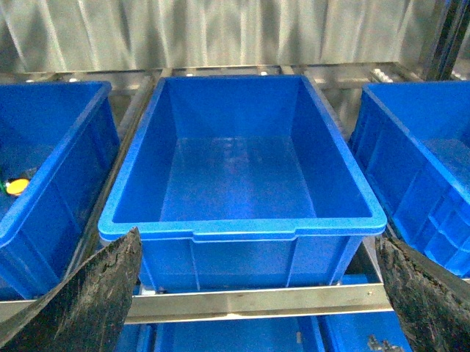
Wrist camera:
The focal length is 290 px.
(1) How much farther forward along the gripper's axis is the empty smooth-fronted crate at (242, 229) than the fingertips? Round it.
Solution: about 0.19 meters
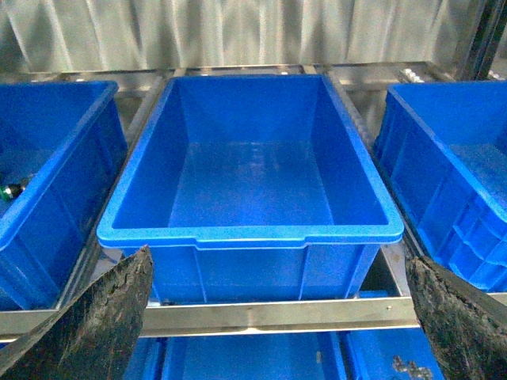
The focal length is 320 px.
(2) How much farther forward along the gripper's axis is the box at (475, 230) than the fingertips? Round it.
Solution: about 0.25 meters
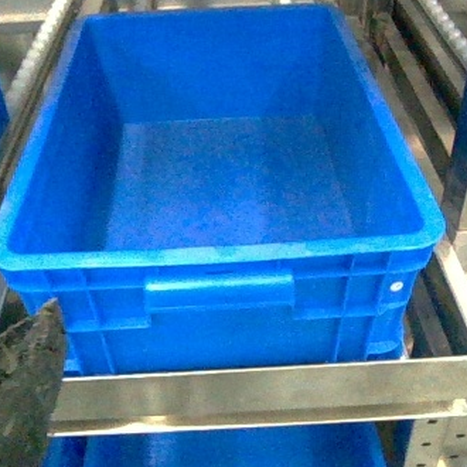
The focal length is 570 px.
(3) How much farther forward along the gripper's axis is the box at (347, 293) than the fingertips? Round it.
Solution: about 0.25 meters
